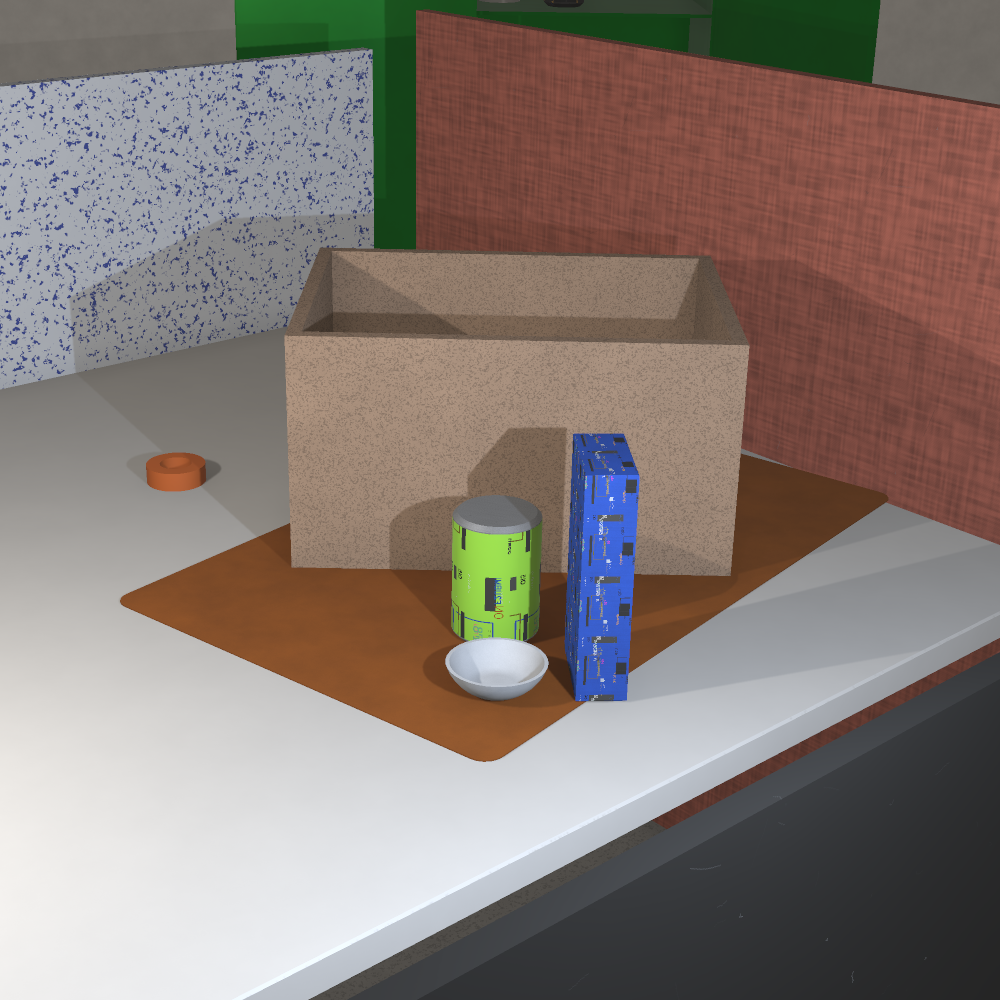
(1) In three-dimensional space, how far apart are the box located at column 601, row 566 and the can located at column 496, row 568? Tell me briefly.
Solution: approx 0.12 meters
(2) Find the distance between pixel column 953, row 845 and the bowl located at column 496, row 667. Tell me briefly.
Solution: Roughly 0.42 meters in a straight line.
(3) closer one? the bowl located at column 496, row 667 / pixel column 592, row 333
Tell me briefly.
Solution: The bowl located at column 496, row 667 is nearer.
(4) the camera and the box located at column 601, row 566 more than 2 meters apart? Return a boolean.
Solution: false
(5) Tell me how far into the scene the can located at column 496, row 568 sits, measured from the camera. Tell me briefly.
Solution: Somewhere near 1.36 meters.
(6) So how much further back is pixel column 838, row 326 than pixel column 489, row 632, then? Tell me briefly.
Solution: That's about 0.43 meters.
(7) Depth-wise, which is further back, pixel column 235, row 520 or pixel column 953, row 845? Tell me briefly.
Solution: Probably pixel column 235, row 520.
(8) How far does pixel column 592, row 333 sit from pixel column 791, row 482? Tell me briefly.
Solution: It comes to 0.26 meters.
